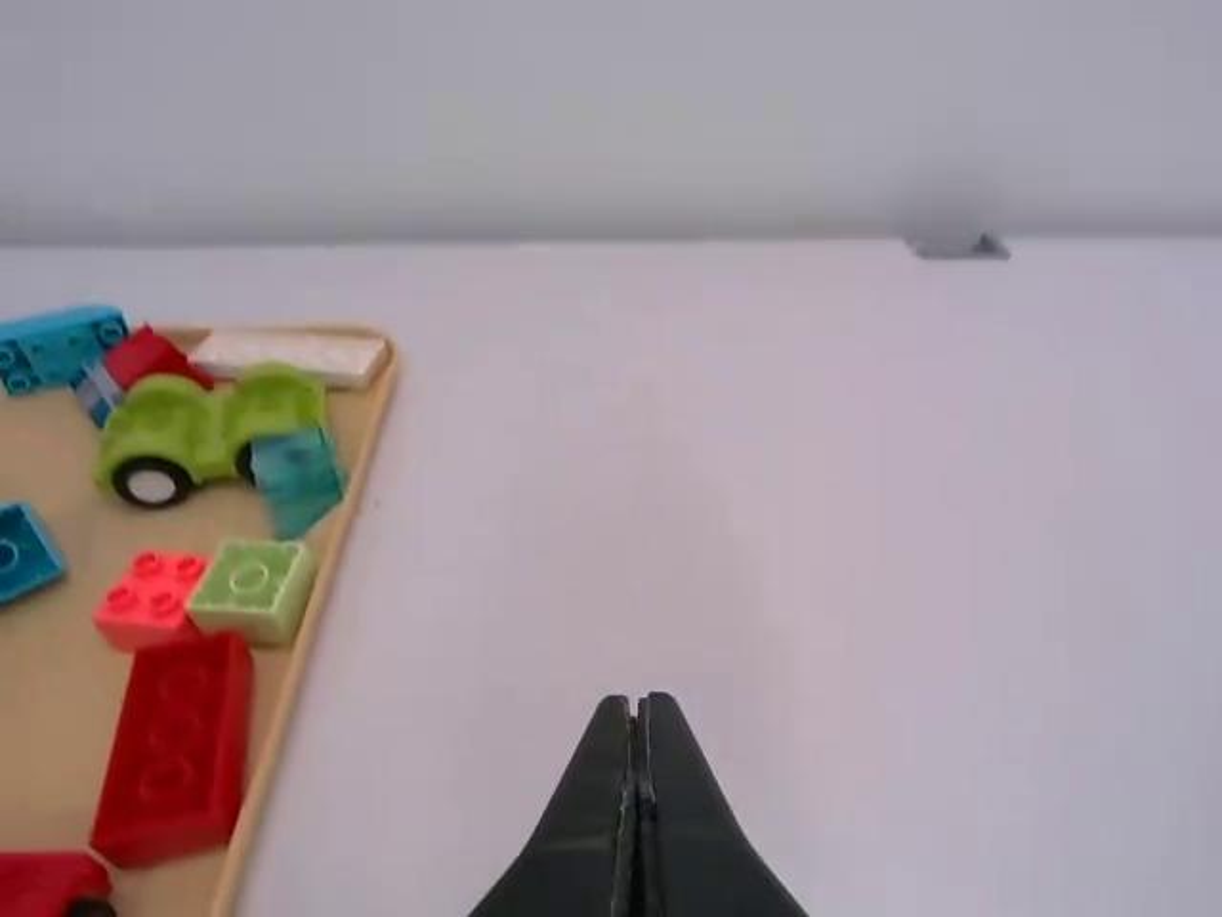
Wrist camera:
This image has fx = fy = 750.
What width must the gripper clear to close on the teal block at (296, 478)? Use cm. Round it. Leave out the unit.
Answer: 3
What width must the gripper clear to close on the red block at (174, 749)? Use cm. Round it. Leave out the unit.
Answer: 4
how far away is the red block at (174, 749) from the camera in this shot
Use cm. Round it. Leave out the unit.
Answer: 22
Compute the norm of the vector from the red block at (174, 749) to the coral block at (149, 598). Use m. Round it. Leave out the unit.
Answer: 0.06
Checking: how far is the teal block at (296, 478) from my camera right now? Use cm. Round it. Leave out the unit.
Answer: 31
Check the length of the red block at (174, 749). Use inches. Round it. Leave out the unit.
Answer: 3
